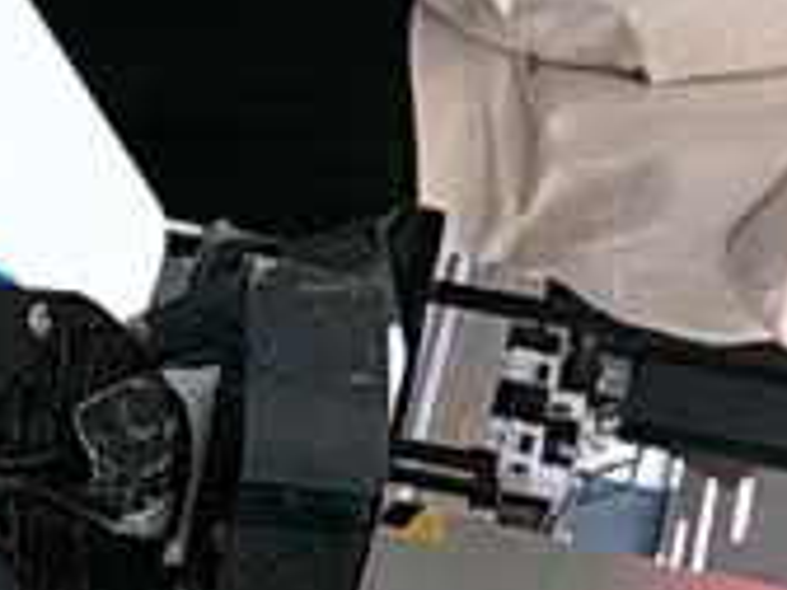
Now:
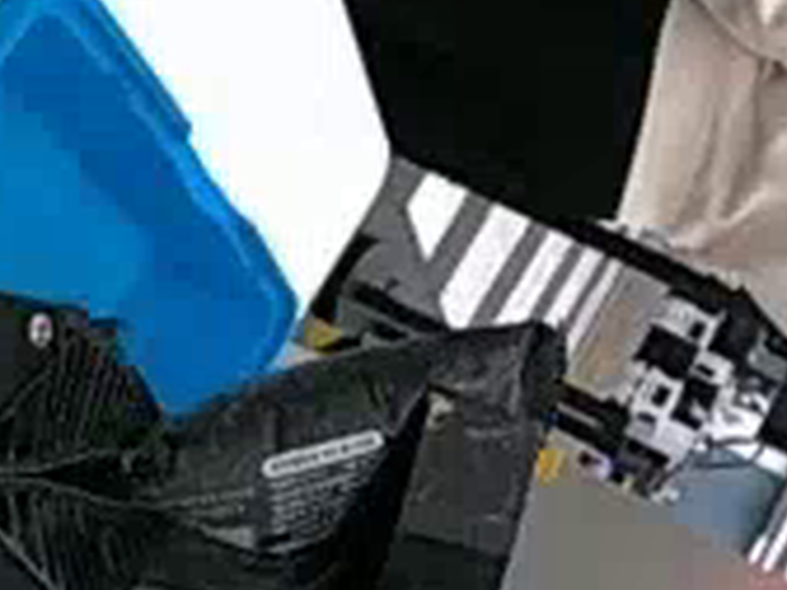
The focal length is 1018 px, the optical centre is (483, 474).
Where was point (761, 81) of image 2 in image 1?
[518, 75]
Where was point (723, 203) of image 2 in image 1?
[517, 199]
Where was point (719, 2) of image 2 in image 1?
[455, 7]
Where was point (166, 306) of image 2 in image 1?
out of view
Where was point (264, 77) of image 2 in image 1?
out of view
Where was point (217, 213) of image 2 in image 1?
out of view
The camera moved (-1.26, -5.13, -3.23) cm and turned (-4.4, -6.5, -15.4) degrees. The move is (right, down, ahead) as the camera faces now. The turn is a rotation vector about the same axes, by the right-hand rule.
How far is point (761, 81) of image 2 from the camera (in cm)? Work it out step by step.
Match in image 1: (518, 75)
Lens distortion: small
Without the rotation = (518, 75) rotated by (4.4, 6.5, 15.4) degrees = (758, 16)
Parallax in y = 16 - 81 = -65 px
Pixels from centre = 16 - 474 = -458 px
Depth = (focal length × move down - pixels from centre × move ahead) / parallax = (1018 × (-5.13) - (-458) × (-3.23)) / (-65) = (-5222.34 - 1479.34) / (-65) = -6701.68 / (-65) = 103.1 cm
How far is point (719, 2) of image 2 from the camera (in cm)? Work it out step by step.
Match in image 1: (455, 7)
Lens distortion: small
Without the rotation = (455, 7) rotated by (4.4, 6.5, 15.4) degrees = (713, -70)
Parallax in y = -70 - 2 = -72 px
Pixels from centre = -70 - 474 = -544 px
Depth = (focal length × move down - pixels from centre × move ahead) / parallax = (1018 × (-5.13) - (-544) × (-3.23)) / (-72) = (-5222.34 - 1757.12) / (-72) = -6979.46 / (-72) = 96.9 cm
